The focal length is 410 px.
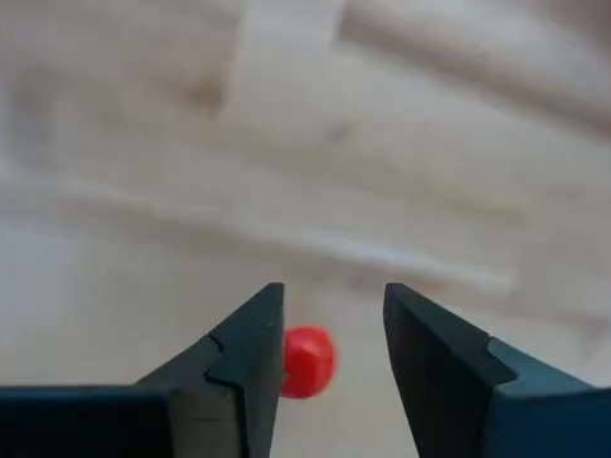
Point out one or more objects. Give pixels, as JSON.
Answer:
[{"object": "small red ball", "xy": [307, 361]}]

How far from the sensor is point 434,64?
185mm

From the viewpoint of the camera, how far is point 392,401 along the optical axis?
17.9 centimetres

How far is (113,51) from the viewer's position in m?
0.153

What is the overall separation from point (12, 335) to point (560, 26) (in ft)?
0.902

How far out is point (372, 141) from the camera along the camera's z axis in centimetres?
17.7

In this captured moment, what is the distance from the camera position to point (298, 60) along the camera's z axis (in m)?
0.170

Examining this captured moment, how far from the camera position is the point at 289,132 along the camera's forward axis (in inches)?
6.63

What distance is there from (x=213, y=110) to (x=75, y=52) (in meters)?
0.053

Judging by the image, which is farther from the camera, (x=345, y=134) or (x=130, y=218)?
(x=345, y=134)

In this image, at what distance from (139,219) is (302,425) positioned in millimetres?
106

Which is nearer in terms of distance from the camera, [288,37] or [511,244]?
[288,37]

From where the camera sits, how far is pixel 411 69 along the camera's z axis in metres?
0.182

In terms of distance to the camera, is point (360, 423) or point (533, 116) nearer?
point (360, 423)

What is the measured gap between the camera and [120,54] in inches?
6.05

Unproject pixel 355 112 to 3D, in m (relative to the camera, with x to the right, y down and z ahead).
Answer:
(0.021, -0.049, 0.175)

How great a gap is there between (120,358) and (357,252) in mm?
101

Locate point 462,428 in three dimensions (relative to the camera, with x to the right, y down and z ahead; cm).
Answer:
(2.5, 3.2, 6.6)
